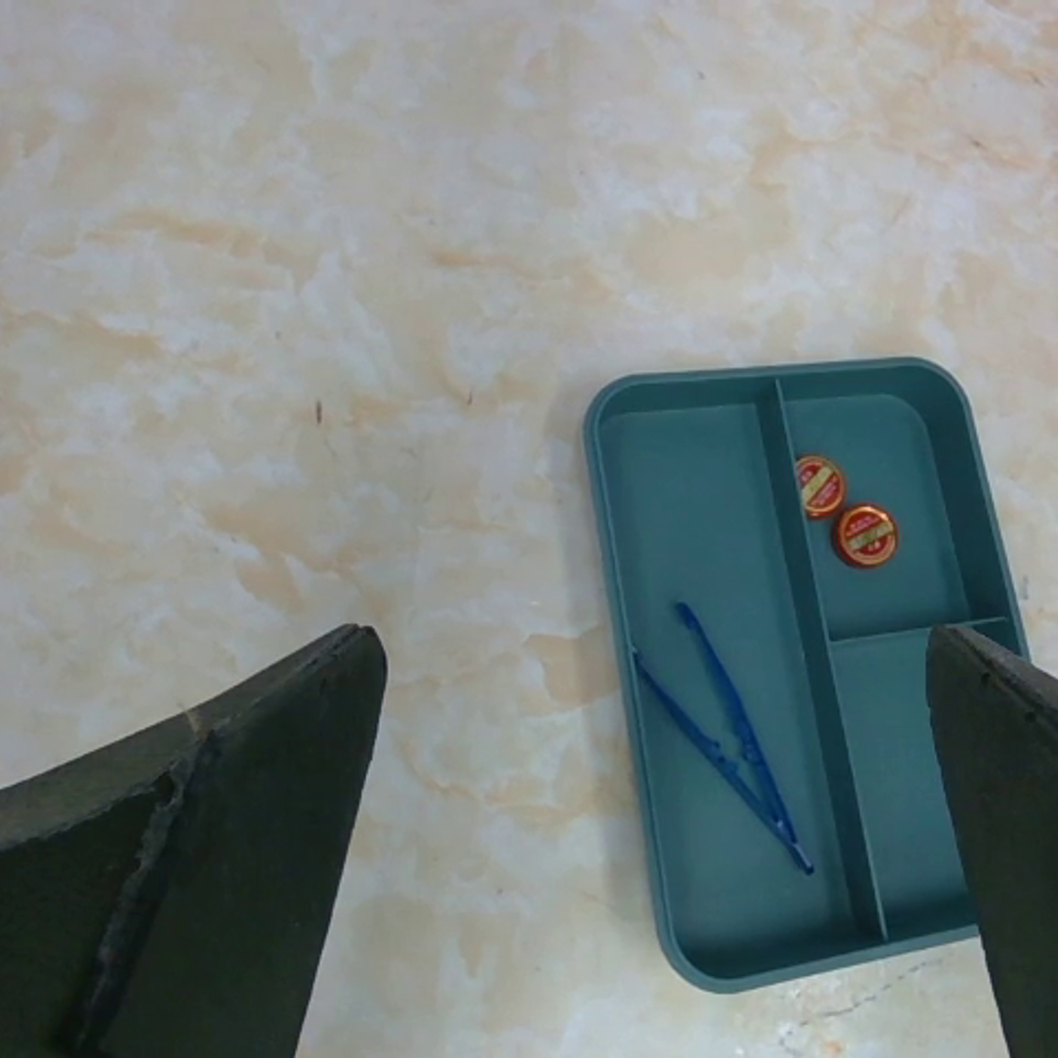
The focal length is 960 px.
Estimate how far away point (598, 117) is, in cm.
40.9
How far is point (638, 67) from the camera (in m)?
0.420
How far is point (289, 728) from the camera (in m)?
0.111
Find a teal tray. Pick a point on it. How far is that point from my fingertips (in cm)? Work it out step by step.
Where the fingertips would meet: at (650, 653), depth ≈ 14.9 cm
Teal tray: at (794, 660), depth ≈ 36.6 cm
Forward = object depth − fingertip depth = 36.6 − 14.9 = 21.7 cm
Right of the fingertips ≈ 5.5 cm
Down from the fingertips ≈ 3.1 cm
Straight-line distance = √(forward² + right² + down²) = √(21.7² + 5.5² + 3.1²) = 22.6 cm
